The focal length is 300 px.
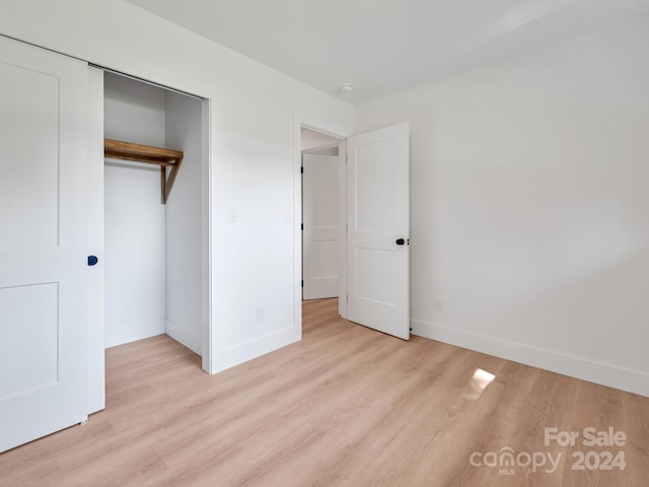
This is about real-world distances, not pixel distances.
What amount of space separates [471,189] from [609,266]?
1.10m

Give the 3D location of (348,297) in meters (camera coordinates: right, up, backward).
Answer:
(0.27, -0.62, -3.47)

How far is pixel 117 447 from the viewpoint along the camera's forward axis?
1503 millimetres

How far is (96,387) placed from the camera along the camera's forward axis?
1.79 m

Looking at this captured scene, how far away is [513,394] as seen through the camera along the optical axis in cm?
198

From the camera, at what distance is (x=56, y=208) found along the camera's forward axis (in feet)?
5.26

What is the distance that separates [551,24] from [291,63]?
1.85m

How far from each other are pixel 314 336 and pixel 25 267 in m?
2.19

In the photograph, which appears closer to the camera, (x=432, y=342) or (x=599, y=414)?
(x=599, y=414)

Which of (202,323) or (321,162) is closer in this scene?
(202,323)

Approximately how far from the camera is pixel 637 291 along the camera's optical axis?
2010mm

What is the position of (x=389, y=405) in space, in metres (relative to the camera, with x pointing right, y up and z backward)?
(0.40, -1.00, -1.86)

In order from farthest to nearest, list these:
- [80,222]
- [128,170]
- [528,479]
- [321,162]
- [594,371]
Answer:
[321,162] → [128,170] → [594,371] → [80,222] → [528,479]

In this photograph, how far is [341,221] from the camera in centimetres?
355

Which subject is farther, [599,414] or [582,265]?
[582,265]

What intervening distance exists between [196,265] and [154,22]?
5.63 ft

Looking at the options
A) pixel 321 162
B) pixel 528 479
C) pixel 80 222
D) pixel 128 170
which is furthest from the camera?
pixel 321 162

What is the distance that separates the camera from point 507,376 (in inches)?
87.0

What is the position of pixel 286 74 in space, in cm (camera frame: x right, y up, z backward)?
(-34, 151, -271)

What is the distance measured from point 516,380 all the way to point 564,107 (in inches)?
79.4

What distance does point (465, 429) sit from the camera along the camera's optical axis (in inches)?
64.7

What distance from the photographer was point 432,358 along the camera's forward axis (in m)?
2.51

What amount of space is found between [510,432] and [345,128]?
2975 mm
